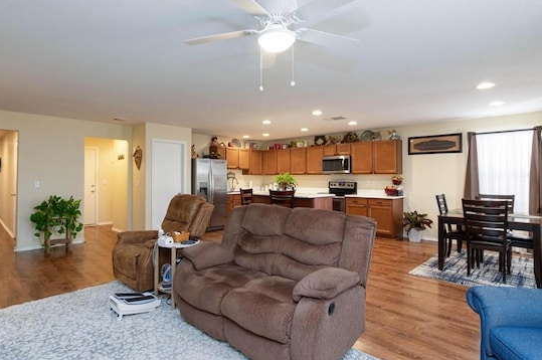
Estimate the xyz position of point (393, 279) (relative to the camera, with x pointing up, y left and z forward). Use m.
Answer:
(-1.24, -1.53, 4.00)

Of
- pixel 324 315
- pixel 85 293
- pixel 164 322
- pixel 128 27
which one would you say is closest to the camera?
pixel 324 315

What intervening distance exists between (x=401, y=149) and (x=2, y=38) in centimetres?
669

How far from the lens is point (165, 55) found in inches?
108

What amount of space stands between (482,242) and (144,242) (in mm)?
4248

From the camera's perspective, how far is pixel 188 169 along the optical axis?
6.79 metres

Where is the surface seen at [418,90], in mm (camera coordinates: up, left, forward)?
(1144, -1865, 3997)

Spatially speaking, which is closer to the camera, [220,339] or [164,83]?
[220,339]

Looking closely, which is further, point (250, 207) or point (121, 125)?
point (121, 125)

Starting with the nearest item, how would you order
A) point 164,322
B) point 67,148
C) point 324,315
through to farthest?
point 324,315 → point 164,322 → point 67,148

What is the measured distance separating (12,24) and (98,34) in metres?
0.56

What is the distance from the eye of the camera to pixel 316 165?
787cm

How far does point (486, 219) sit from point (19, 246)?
7.07 m

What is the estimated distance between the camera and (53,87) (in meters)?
3.62

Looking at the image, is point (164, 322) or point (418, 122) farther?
point (418, 122)

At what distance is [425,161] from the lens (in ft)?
21.5

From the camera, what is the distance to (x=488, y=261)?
4837mm

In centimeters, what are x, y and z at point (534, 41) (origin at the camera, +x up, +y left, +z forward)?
(113, -214, 261)

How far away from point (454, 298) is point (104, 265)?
14.5ft

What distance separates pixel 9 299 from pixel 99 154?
5717 millimetres

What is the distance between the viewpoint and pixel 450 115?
5.66 m

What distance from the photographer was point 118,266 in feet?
11.5

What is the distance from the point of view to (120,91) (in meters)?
3.81
